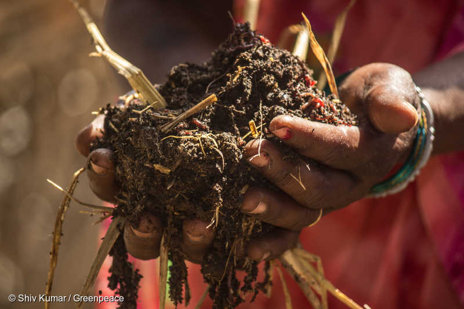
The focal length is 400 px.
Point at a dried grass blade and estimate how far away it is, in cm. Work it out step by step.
Position in the image: (321, 58)
Endpoints: (302, 13), (337, 97)
Size in the image = √((337 − 302)² + (97 − 13)²) = 91 px
Actual size ≈ 5.3 cm
Depth = focal length × actual size ÷ size in the image = 400 × 5.3 ÷ 91 = 23.3 cm
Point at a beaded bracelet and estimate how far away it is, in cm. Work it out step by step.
Position in the image: (414, 156)
Endpoints: (383, 196), (432, 113)
Size in the image = √((432 − 383)² + (196 − 113)²) = 96 px
Actual size ≈ 5.9 cm
Depth = focal length × actual size ÷ size in the image = 400 × 5.9 ÷ 96 = 24.6 cm
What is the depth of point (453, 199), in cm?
30.4
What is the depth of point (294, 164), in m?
0.191
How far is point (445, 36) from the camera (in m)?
0.322
